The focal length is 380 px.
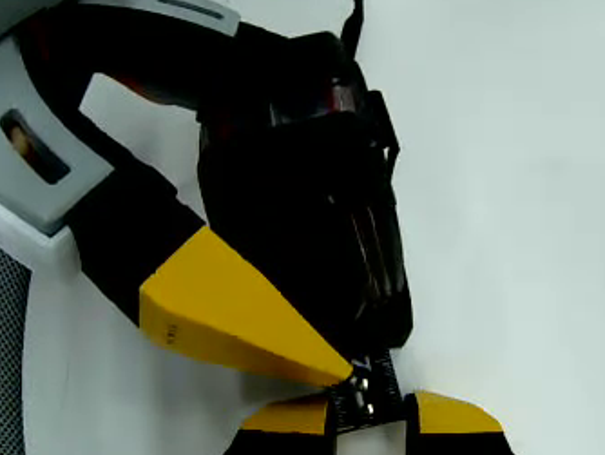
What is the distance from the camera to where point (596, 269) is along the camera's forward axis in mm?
121

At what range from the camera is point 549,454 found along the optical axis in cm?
10.0

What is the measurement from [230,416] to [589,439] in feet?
0.455

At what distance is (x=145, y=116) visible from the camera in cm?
23.6

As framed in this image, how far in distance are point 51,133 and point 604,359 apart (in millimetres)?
192

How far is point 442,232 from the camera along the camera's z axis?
0.147 meters

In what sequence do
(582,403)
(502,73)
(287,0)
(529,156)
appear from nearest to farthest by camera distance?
1. (582,403)
2. (529,156)
3. (502,73)
4. (287,0)

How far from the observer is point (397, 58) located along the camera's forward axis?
0.626ft

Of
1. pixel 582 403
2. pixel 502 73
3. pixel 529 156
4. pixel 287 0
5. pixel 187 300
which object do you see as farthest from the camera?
pixel 287 0

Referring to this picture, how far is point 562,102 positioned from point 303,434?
187 millimetres

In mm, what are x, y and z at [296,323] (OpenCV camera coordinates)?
(-2, 22, 85)

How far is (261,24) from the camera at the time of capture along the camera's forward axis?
249mm

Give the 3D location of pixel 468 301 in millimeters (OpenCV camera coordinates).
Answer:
(61, 29, 133)

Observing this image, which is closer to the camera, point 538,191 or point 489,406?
point 489,406

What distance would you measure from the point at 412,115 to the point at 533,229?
79 mm

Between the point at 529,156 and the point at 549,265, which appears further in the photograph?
the point at 529,156

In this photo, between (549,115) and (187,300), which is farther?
(549,115)

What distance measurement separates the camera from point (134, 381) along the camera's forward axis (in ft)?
0.513

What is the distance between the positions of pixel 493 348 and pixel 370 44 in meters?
0.175

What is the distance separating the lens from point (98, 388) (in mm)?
159

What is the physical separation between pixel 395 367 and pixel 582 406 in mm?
74

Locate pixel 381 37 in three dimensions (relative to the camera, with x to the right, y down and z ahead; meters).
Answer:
(0.043, -0.112, 0.204)

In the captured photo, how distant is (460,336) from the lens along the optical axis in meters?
0.129
